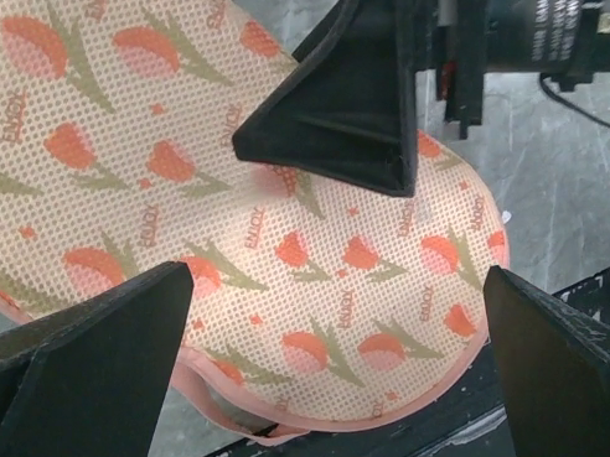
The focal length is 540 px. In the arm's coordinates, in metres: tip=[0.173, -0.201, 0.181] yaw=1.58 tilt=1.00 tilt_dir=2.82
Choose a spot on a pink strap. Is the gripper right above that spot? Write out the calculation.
Pink strap: at (186, 380)
Going straight down, the gripper lands at: (218, 251)
Gap right in the picture ≈ -0.011 m
Gap up in the picture ≈ -0.070 m
Picture right, in the arm's axes = (cos(yaw), sin(yaw)) = (cos(1.58), sin(1.58)) = (-0.009, 1.000)
Picture up, in the arm's axes = (-sin(yaw), cos(yaw)) = (-1.000, -0.009)
Move = gap right · picture right + gap up · picture up = -0.011 · (-0.009, 1.000) + (-0.070) · (-1.000, -0.009) = (0.070, -0.010) m
New position = tip + move = (0.173, -0.201) + (0.070, -0.010) = (0.243, -0.211) m
Length of the move = √(0.070² + (-0.010)²) = 0.071 m
Lined up (within 0.02 m)? 0.071 ≥ 0.02, so no
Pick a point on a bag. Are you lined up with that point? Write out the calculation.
Bag: at (94, 68)
Going straight down, the gripper lands at: (218, 251)
Gap right in the picture ≈ -0.060 m
Gap up in the picture ≈ 0.083 m
Picture right, in the arm's axes = (cos(yaw), sin(yaw)) = (cos(1.58), sin(1.58)) = (-0.009, 1.000)
Picture up, in the arm's axes = (-sin(yaw), cos(yaw)) = (-1.000, -0.009)
Move = gap right · picture right + gap up · picture up = -0.060 · (-0.009, 1.000) + 0.083 · (-1.000, -0.009) = (-0.082, -0.061) m
New position = tip + move = (0.173, -0.201) + (-0.082, -0.061) = (0.091, -0.262) m
Length of the move = √((-0.082)² + (-0.061)²) = 0.102 m
Lined up (within 0.02 m)? 0.102 ≥ 0.02, so no
